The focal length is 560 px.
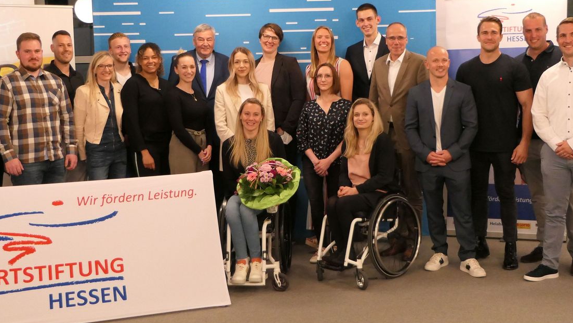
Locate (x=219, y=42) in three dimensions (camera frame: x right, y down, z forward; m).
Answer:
(-0.63, -1.13, 5.29)

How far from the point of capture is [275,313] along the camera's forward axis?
329 centimetres

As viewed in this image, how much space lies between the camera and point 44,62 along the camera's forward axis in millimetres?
5426

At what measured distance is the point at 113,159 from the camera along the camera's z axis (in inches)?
171

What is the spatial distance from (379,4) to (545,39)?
1.54 meters

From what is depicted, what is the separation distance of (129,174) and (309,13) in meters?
2.22

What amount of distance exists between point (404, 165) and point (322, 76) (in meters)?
0.99

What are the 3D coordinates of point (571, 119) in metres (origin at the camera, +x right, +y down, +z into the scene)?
(1.85, -0.27, 3.69)

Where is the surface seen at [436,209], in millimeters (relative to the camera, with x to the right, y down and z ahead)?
(1125, 364, 4237)

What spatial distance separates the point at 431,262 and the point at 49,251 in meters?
2.66

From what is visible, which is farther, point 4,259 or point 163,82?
point 163,82

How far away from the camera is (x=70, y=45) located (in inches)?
179

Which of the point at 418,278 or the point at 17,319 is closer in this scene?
the point at 17,319

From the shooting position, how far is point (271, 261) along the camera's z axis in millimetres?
3804

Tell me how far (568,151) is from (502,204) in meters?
0.71

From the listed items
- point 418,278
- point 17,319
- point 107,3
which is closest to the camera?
point 17,319

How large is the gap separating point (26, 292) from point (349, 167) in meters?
2.29

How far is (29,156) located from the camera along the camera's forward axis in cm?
392

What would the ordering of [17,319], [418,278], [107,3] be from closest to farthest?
[17,319] → [418,278] → [107,3]

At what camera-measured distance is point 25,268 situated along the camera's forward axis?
10.2ft

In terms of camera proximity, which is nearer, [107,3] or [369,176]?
[369,176]

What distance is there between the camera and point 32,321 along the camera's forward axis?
10.0 ft

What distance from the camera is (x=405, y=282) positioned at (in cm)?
389
